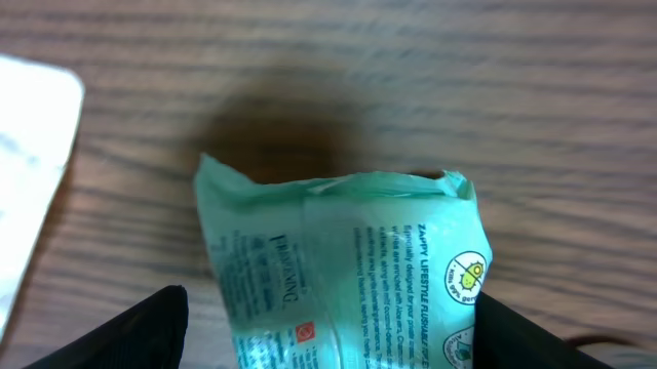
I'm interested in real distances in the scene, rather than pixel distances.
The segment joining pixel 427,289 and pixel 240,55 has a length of eighty-four millimetres.
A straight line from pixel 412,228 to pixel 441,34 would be sixty-three millimetres long.
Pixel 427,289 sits seventy-eight millimetres from the camera.
